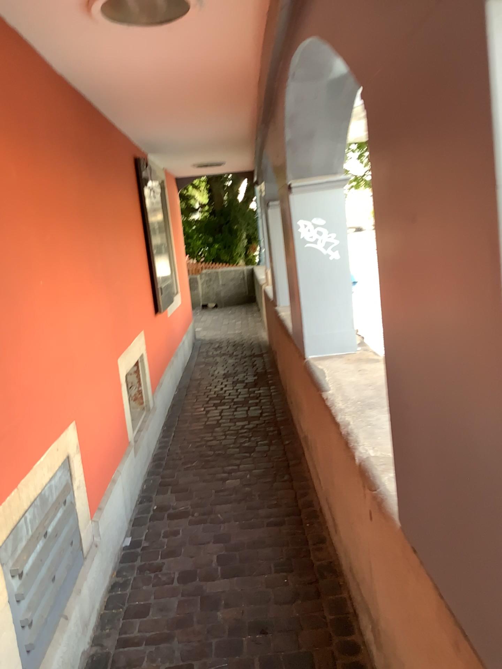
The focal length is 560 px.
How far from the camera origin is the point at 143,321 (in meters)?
4.09

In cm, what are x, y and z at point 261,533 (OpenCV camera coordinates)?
(5, 96, 266)

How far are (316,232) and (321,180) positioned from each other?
0.26 metres

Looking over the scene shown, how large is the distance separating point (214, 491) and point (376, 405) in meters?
1.37

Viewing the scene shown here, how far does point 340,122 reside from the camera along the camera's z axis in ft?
8.21

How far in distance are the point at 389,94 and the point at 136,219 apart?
337cm

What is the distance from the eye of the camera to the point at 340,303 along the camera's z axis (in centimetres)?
295

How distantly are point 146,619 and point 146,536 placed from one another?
0.62 metres

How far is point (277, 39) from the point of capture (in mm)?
2074

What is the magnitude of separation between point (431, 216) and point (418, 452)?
460 millimetres

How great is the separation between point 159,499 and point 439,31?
280 cm

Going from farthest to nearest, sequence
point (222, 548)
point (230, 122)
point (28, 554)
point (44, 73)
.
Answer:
point (230, 122)
point (222, 548)
point (44, 73)
point (28, 554)

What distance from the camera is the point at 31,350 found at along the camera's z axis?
1.83 metres

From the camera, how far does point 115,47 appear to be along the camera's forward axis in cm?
225

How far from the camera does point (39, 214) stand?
6.70ft

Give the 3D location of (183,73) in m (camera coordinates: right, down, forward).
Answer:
(-0.33, -1.24, 2.66)

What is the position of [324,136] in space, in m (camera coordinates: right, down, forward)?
(0.33, -0.90, 2.56)

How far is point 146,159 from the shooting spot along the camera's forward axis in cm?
479

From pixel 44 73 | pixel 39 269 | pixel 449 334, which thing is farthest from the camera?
pixel 44 73

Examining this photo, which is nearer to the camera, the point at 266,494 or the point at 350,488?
the point at 350,488

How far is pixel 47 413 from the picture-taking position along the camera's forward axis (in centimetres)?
194

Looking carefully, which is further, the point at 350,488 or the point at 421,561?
the point at 350,488

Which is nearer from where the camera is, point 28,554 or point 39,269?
point 28,554
